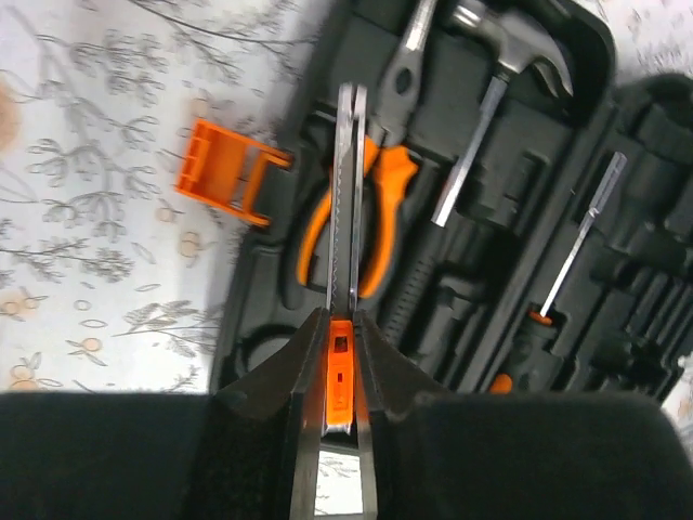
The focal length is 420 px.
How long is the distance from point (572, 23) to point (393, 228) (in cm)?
12.6

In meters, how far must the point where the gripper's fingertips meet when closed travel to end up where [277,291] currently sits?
0.065

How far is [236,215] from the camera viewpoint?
0.643 feet

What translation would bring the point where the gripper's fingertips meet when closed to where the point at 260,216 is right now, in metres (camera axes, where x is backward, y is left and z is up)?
(-0.038, 0.036, 0.040)

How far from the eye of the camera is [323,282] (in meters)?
0.215

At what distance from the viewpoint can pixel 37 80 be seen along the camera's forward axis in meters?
0.179

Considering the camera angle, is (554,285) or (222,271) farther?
(554,285)

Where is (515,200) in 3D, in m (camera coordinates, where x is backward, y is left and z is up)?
(-0.224, -0.089, 0.034)

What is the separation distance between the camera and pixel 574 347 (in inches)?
10.44

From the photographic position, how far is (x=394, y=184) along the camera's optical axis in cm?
20.1

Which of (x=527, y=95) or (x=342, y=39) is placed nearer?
(x=342, y=39)

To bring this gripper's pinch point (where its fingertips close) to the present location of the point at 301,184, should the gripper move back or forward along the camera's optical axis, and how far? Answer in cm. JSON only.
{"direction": "forward", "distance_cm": 3.6}

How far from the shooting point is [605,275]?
0.876 ft

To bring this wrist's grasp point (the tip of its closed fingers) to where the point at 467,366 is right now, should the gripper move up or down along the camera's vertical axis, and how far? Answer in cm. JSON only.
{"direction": "down", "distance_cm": 3.9}

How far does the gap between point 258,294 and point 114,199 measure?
82 millimetres

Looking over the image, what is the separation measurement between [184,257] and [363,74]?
125 mm

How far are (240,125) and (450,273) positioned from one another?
0.135 m

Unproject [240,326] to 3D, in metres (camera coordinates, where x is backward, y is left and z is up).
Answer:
(-0.203, 0.052, -0.030)

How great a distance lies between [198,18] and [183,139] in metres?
0.053

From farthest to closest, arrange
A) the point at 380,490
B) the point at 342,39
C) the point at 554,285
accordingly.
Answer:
1. the point at 554,285
2. the point at 342,39
3. the point at 380,490

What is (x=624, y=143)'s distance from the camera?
0.236m

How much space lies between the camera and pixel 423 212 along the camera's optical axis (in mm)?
223

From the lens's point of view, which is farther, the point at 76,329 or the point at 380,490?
the point at 76,329

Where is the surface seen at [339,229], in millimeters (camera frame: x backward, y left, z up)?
(-133, 3, 11)

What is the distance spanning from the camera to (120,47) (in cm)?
18.2

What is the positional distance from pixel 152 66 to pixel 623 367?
34.6cm

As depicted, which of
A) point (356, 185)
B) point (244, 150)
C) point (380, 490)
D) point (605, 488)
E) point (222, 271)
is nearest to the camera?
point (605, 488)
